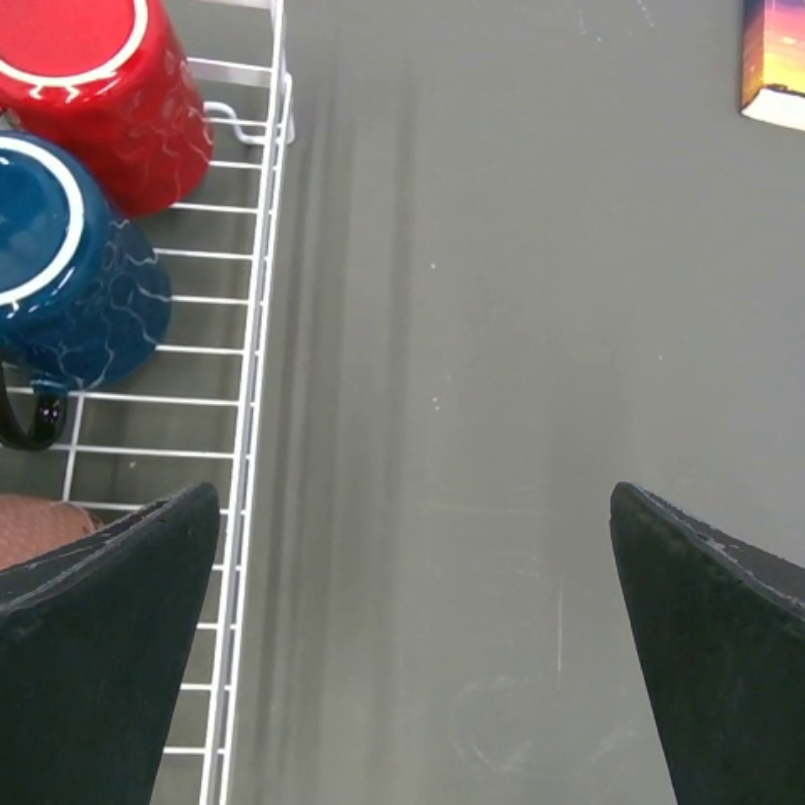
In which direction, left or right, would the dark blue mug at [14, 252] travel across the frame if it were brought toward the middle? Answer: right
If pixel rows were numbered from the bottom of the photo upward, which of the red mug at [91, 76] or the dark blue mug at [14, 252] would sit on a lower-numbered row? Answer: the dark blue mug
